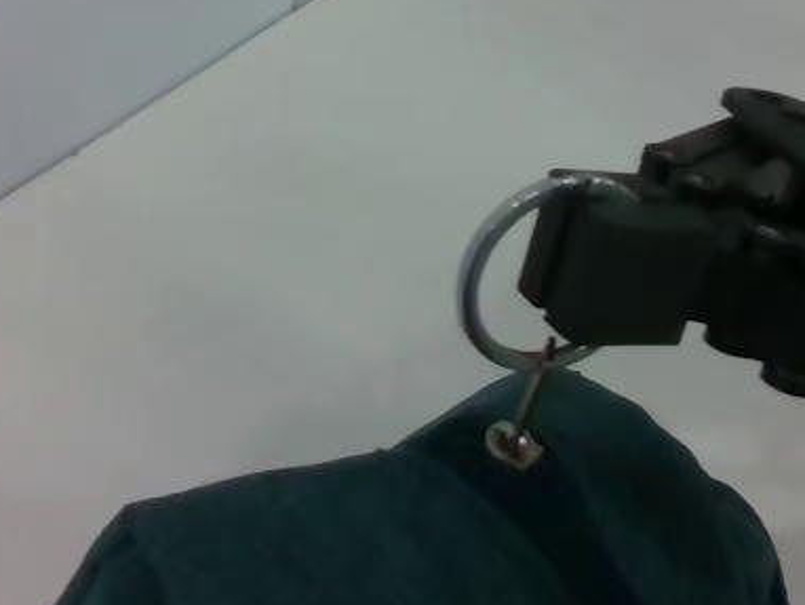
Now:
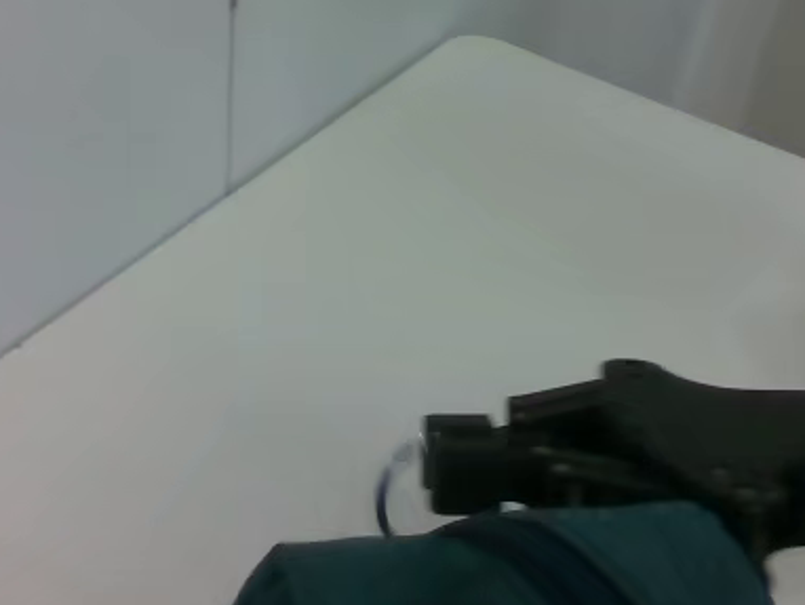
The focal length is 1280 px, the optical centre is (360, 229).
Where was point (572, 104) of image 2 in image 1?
out of view
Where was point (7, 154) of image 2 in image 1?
out of view
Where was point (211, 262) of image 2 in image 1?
[275, 80]
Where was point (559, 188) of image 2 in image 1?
[647, 18]
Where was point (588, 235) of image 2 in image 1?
[675, 69]
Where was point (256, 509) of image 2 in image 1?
[312, 335]
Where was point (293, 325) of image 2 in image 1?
[358, 150]
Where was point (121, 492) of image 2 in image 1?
[175, 310]
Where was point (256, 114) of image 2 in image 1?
out of view
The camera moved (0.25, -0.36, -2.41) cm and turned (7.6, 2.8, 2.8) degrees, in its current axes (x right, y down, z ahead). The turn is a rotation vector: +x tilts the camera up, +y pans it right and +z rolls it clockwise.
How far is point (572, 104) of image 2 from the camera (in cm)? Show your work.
Match in image 1: out of view, so can't triangulate
Depth by eye ~ 71.8 cm
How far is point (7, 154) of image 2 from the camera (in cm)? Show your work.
Match in image 1: out of view, so can't triangulate
Depth by eye ~ 46.6 cm
